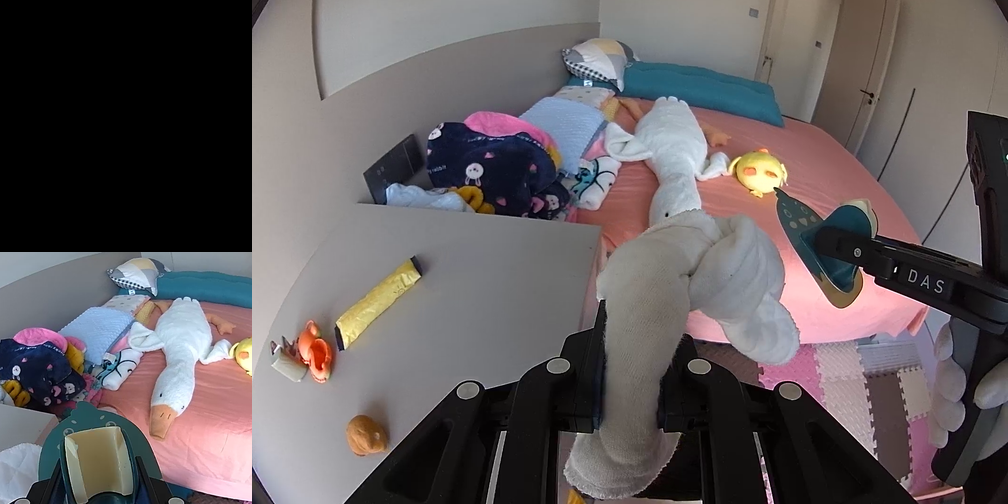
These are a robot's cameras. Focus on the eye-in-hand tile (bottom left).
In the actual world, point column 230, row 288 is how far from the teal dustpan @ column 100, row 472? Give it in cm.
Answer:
approx. 177.1 centimetres
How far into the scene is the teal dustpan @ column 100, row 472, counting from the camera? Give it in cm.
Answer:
approx. 8.3 centimetres
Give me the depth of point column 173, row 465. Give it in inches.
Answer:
approx. 29.7 inches
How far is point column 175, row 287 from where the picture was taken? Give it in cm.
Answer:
approx. 155.8 centimetres
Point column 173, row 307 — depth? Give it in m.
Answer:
approx. 1.021 metres
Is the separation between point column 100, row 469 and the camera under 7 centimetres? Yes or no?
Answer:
no
